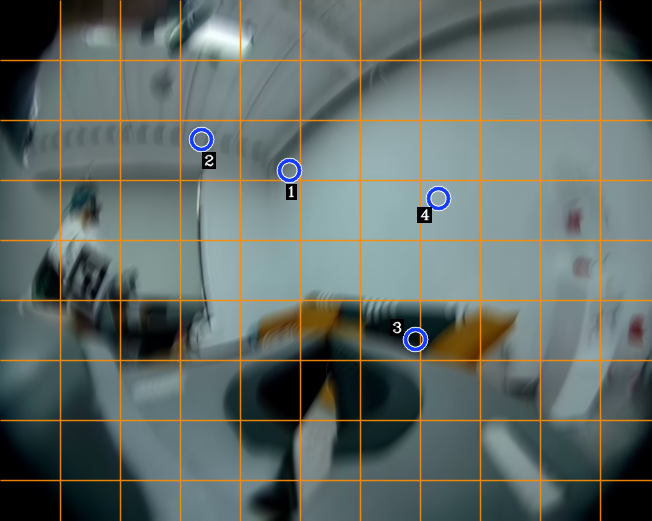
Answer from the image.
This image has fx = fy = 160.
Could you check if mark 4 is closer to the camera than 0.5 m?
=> Nope
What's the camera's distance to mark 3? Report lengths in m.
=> Close to 1.02 m.
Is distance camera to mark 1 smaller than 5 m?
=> Yep
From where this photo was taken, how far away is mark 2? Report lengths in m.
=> 1.73 m.
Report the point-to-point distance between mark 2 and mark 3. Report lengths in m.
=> Best guess: 3.58 m.
